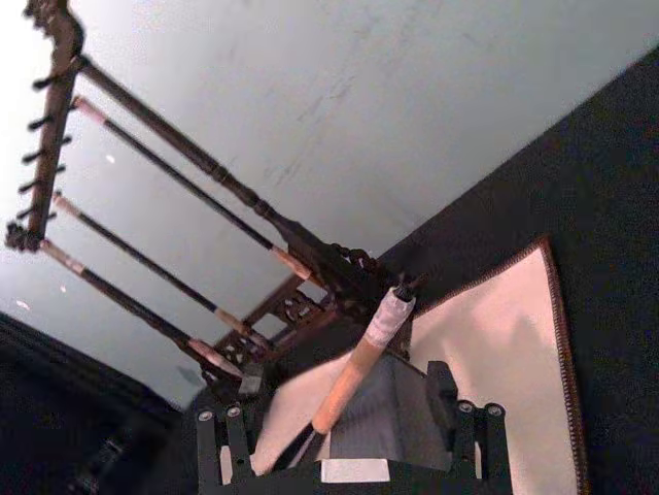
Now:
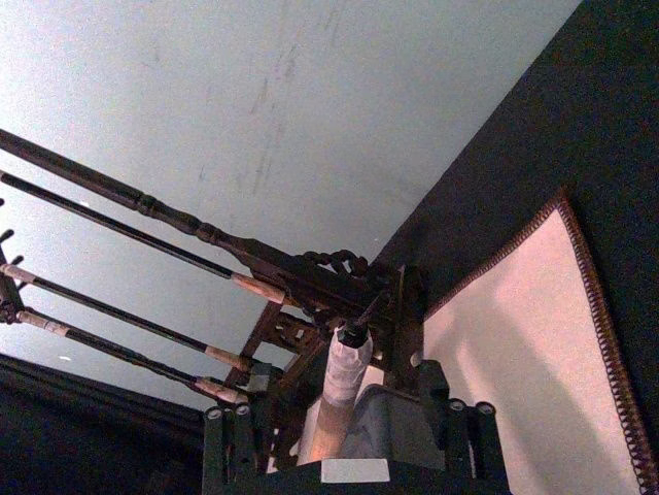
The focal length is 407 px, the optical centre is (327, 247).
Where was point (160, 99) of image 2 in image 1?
[221, 87]
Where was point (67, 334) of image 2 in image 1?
[83, 273]
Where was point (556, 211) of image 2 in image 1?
[538, 249]
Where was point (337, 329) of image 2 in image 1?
[393, 289]
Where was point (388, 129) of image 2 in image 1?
[408, 162]
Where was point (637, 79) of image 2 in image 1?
[605, 174]
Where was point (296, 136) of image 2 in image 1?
[329, 149]
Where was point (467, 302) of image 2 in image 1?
[455, 307]
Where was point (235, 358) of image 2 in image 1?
[238, 323]
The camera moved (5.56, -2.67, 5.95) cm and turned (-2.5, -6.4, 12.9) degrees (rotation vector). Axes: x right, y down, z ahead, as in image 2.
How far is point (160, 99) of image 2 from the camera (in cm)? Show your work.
Same point in image 1: (221, 87)
Lens distortion: small
Without the rotation = (221, 87) rotated by (2.5, 6.4, -12.9) degrees = (232, 94)
Shift in x = 232 - 160 = 72 px
Pixels from centre = 232 - 327 = -95 px
Depth = (focal length × move right - pixels from centre × move ahead) / shift = (407 × 5.56 - (-95) × 5.95) / 72 = (2262.92 - (-565.25)) / 72 = 2828.17 / 72 = 39.3 cm
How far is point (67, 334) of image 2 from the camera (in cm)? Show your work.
Same point in image 1: (83, 273)
Lens distortion: small
Without the rotation = (83, 273) rotated by (2.5, 6.4, -12.9) degrees = (151, 300)
Shift in x = 151 - 67 = 84 px
Pixels from centre = 151 - 327 = -176 px
Depth = (focal length × move right - pixels from centre × move ahead) / shift = (407 × 5.56 - (-176) × 5.95) / 84 = (2262.92 - (-1047.2)) / 84 = 3310.12 / 84 = 39.4 cm
